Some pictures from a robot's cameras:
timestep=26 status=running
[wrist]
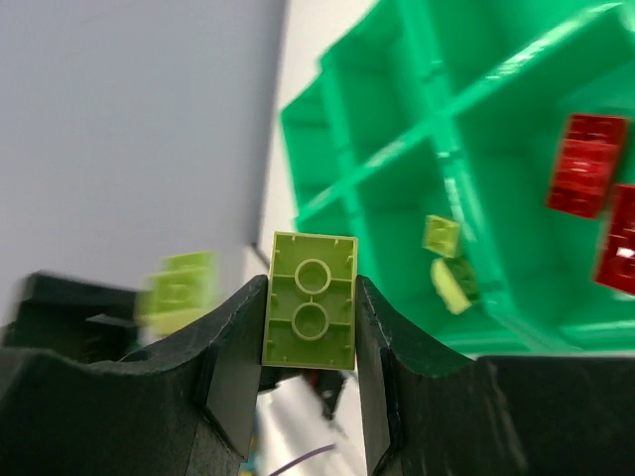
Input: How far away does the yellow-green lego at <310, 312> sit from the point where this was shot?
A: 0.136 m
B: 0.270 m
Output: A: 0.136 m
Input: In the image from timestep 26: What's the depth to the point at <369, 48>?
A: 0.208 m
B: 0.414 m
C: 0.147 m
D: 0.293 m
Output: B: 0.414 m
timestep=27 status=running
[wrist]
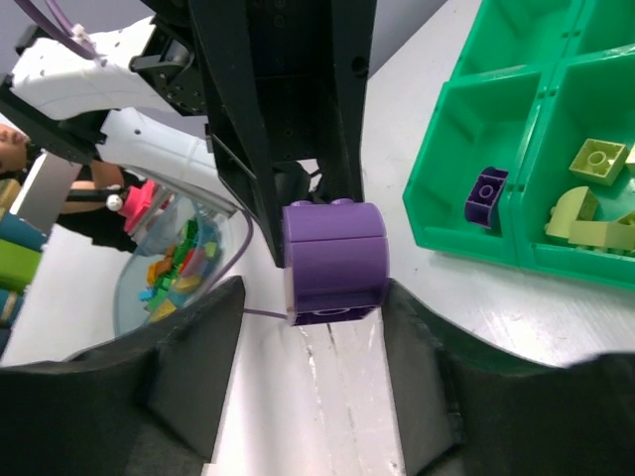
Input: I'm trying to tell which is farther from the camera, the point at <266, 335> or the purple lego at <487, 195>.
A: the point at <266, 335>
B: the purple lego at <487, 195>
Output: A: the point at <266, 335>
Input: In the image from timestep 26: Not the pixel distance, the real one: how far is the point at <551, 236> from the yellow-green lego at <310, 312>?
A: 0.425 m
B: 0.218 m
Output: B: 0.218 m
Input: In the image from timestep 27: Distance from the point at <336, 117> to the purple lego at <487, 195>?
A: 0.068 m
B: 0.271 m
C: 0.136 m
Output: B: 0.271 m
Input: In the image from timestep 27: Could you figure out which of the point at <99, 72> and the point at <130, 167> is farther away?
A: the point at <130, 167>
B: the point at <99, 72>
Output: A: the point at <130, 167>
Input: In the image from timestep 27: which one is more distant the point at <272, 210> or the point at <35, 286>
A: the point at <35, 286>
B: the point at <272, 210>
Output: A: the point at <35, 286>
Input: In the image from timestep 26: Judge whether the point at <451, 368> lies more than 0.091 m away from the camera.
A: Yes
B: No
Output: B: No
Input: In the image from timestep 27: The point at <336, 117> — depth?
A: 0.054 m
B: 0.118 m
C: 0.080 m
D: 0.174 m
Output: D: 0.174 m
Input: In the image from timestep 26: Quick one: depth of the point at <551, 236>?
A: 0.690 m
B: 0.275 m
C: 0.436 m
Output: B: 0.275 m
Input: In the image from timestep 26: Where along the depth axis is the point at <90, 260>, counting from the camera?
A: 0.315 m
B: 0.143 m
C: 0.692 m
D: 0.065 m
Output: C: 0.692 m
